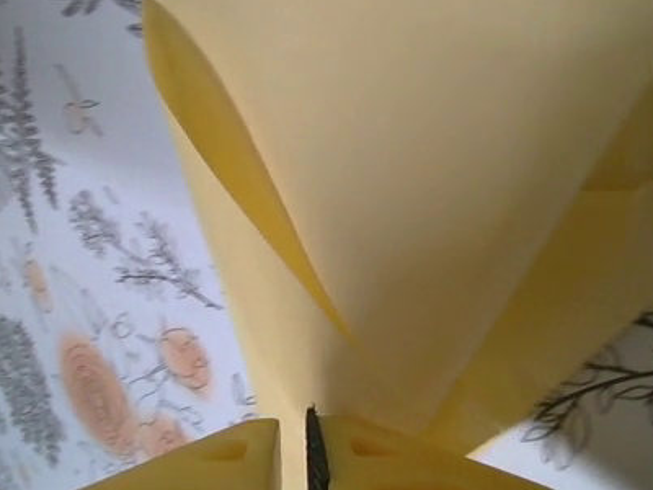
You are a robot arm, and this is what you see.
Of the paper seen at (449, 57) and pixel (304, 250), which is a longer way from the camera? pixel (304, 250)
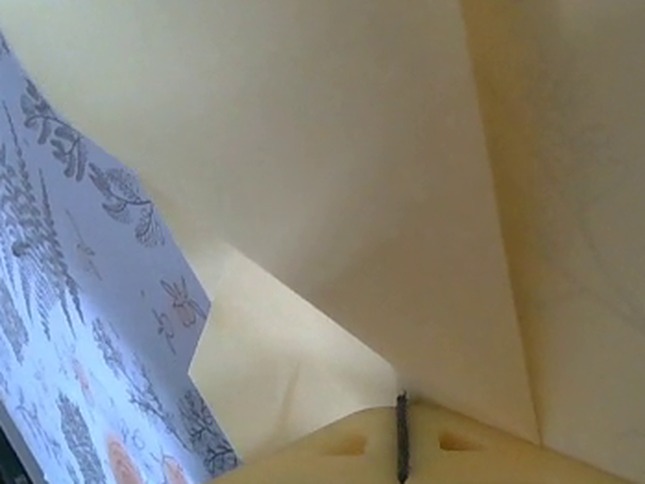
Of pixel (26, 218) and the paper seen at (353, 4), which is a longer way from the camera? pixel (26, 218)
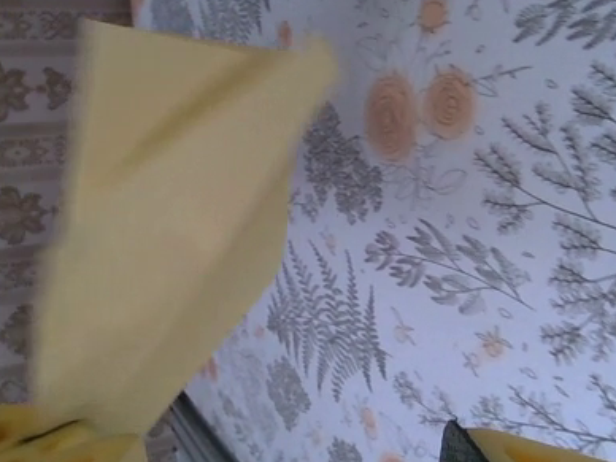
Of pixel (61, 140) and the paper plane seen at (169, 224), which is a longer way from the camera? pixel (61, 140)
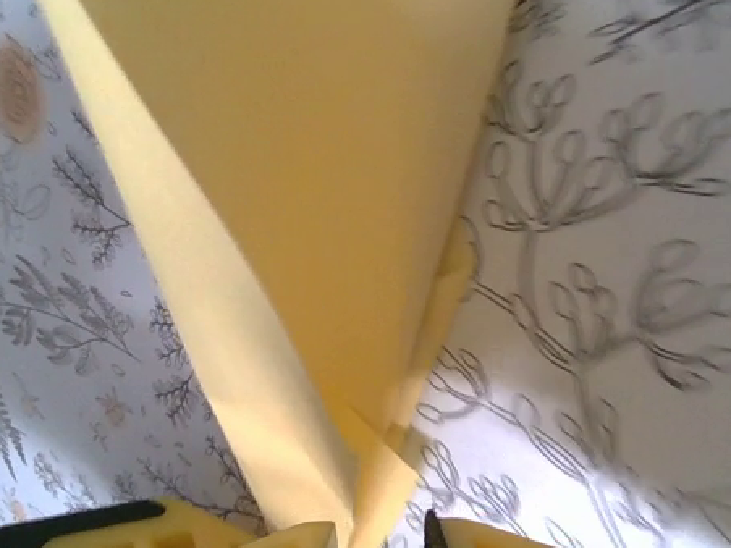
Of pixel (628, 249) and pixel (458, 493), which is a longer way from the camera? pixel (458, 493)
